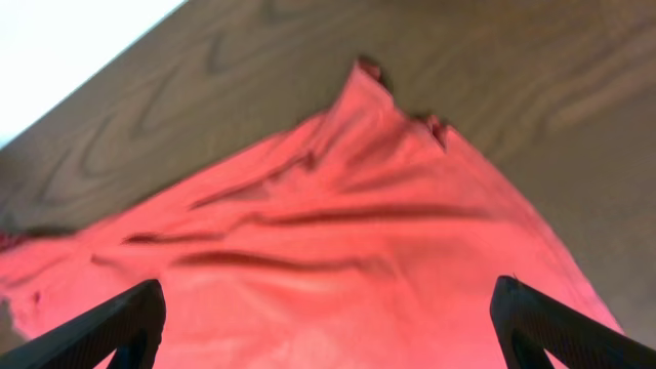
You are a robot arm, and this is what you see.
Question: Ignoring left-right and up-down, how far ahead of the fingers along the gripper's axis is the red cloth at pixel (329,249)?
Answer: Approx. 23.7 cm.

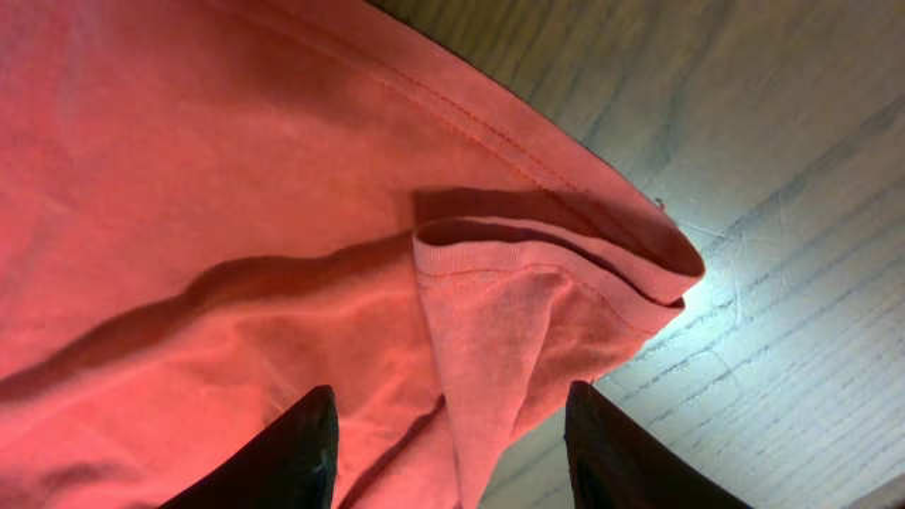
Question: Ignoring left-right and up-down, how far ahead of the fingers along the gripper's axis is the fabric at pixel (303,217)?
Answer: Approx. 8.1 cm.

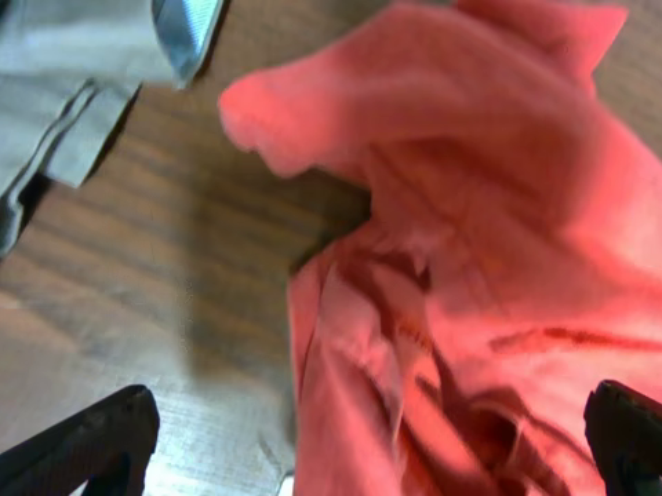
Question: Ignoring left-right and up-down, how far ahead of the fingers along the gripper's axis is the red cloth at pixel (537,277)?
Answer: Approx. 6.4 cm.

